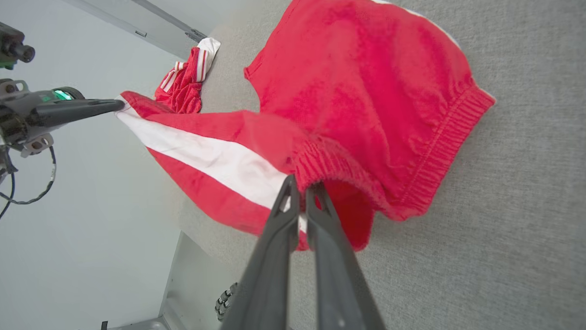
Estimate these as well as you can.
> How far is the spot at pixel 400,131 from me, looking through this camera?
The depth is 18.0 centimeters.
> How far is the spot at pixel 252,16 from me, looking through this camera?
The depth is 44.2 centimeters.
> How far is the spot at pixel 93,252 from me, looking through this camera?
The depth is 80.4 centimeters.
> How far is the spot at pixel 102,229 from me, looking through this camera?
The depth is 83.1 centimeters.
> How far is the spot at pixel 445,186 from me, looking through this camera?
The depth is 16.5 centimeters.
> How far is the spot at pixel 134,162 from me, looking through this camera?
The depth is 101.0 centimeters.
